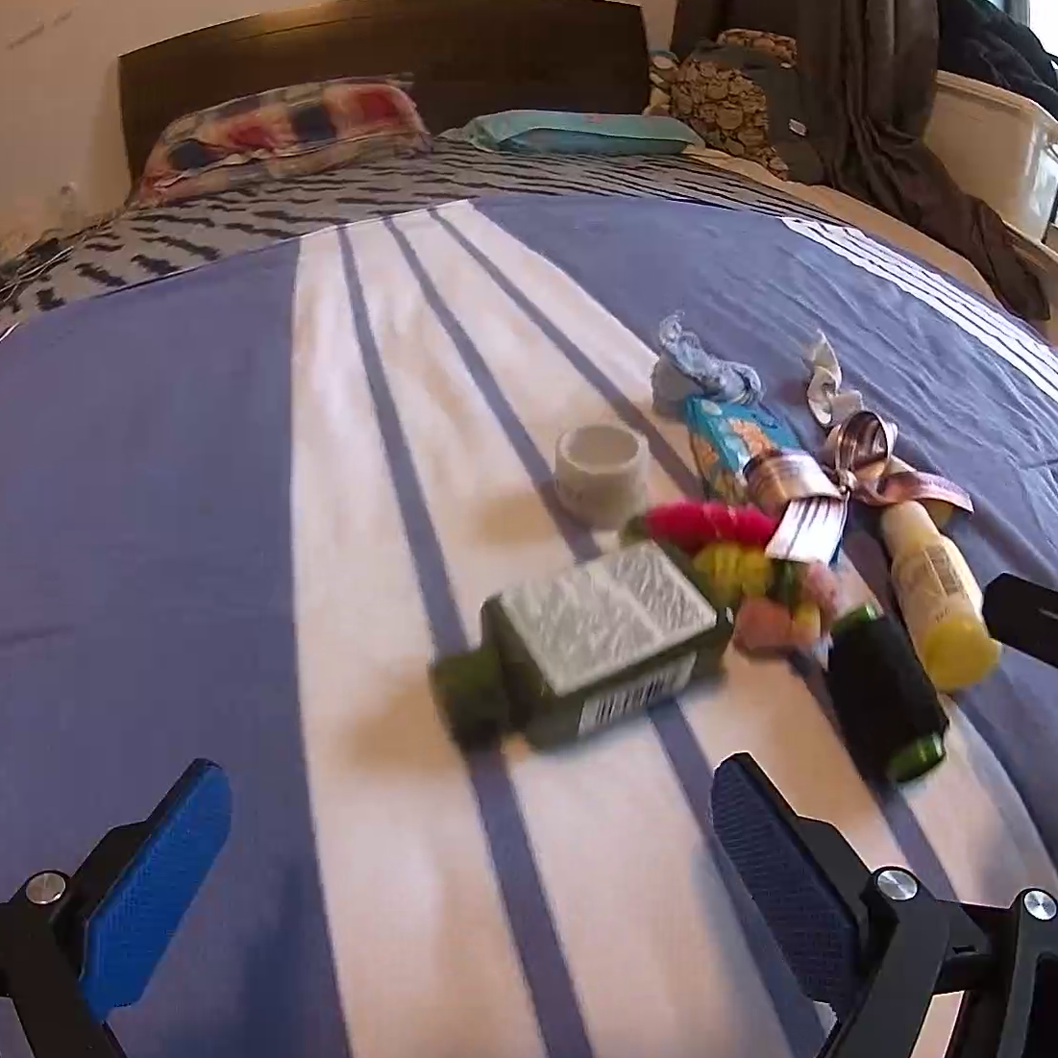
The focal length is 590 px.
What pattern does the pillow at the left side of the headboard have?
It has a plaid pattern that includes red, white and dark blue.

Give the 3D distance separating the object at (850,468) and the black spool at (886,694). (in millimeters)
107

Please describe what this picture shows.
The picture shows a gripper with blue-padded fingers in front of a bed, on which a dark green bottle, a small white round object, a black spool, a yellow-bottomed bottle, ribbons and other small items are lying.

